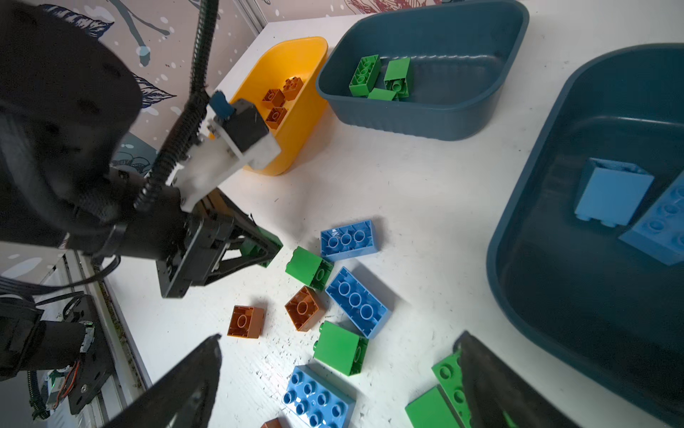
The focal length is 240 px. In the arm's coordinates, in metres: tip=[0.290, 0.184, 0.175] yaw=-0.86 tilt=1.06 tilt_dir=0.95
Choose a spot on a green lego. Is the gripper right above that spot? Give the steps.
Green lego: at (450, 373)
Going straight down, the gripper lands at: (406, 356)
Gap right in the image ≈ 0.036 m
Gap up in the image ≈ -0.012 m
Image right, in the arm's axes = (cos(yaw), sin(yaw)) = (cos(-0.86), sin(-0.86)) = (0.652, -0.758)
Image up, in the arm's axes = (-sin(yaw), cos(yaw)) = (0.758, 0.652)
Move = gap right × image right + gap up × image up = 0.036 × (0.652, -0.758) + (-0.012) × (0.758, 0.652) = (0.014, -0.035) m
Target = tip + move = (0.290, 0.184) + (0.014, -0.035) = (0.304, 0.149) m
Distance to move = √(0.014² + (-0.035)²) = 0.038 m
Lined up (within 0.02 m)? 0.038 ≥ 0.02, so no
